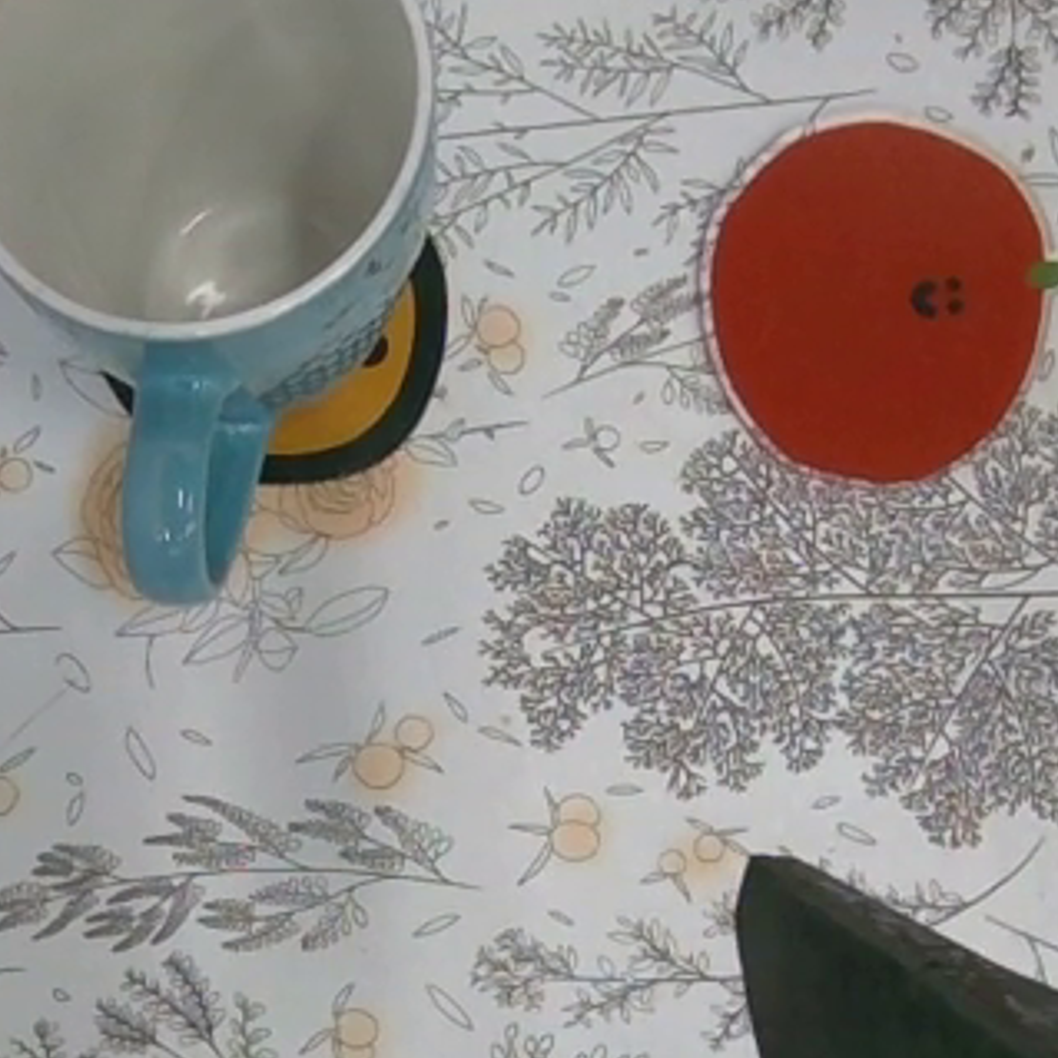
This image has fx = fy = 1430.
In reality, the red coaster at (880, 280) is 8 cm wide.
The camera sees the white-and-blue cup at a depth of 29 cm.
